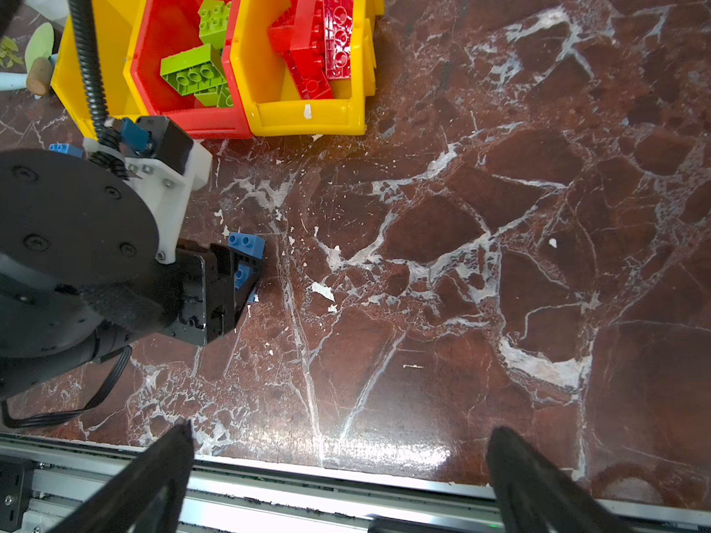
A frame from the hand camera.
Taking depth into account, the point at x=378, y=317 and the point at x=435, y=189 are 0.12 metres apart.
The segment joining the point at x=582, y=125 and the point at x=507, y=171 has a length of 0.07 metres.
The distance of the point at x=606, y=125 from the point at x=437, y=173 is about 0.14 metres.
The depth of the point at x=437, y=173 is 0.29 metres.
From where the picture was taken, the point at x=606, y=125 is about 0.26 metres away.
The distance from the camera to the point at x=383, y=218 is 0.29 metres.
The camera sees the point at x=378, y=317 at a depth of 0.28 metres.
